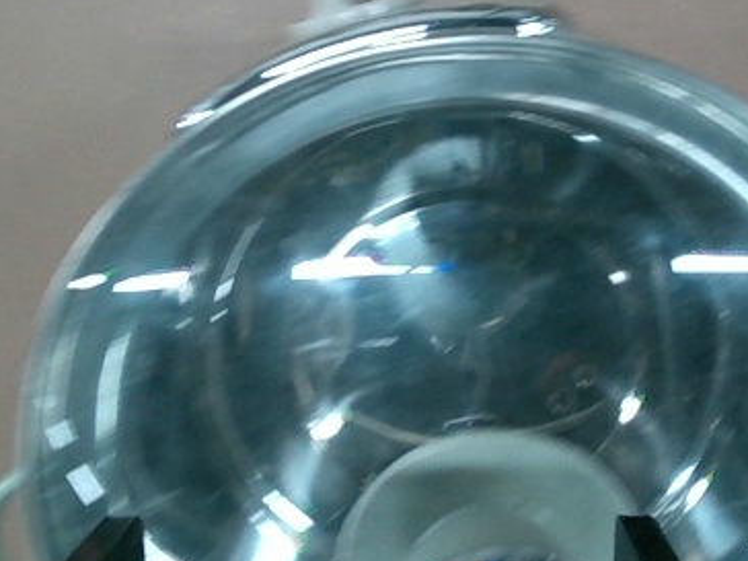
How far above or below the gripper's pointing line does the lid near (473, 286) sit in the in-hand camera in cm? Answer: Up: 3.7 cm.
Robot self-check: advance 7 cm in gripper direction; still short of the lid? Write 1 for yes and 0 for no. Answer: 1
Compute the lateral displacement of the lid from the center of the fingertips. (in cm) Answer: Right: 2.3 cm.
